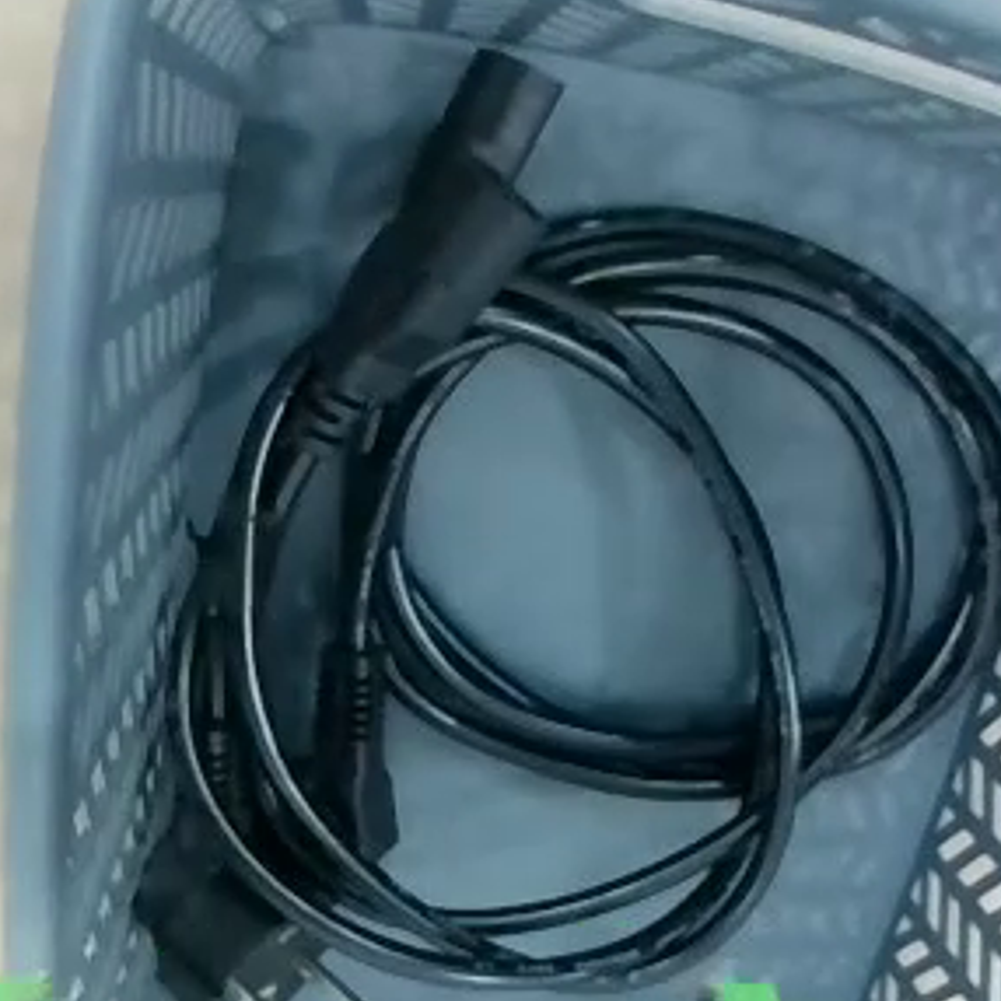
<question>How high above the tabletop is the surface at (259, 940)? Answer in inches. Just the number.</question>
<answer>2.5</answer>
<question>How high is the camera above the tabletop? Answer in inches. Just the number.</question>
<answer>10.8</answer>
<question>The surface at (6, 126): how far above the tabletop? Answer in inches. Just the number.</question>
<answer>0.0</answer>
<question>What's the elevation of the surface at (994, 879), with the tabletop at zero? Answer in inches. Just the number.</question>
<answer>1.4</answer>
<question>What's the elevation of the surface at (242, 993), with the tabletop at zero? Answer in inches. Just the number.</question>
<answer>2.6</answer>
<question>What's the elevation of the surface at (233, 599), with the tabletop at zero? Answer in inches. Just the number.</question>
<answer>1.8</answer>
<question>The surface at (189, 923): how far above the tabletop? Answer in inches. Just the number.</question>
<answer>2.4</answer>
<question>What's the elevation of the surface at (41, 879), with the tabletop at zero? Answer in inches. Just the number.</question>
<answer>4.8</answer>
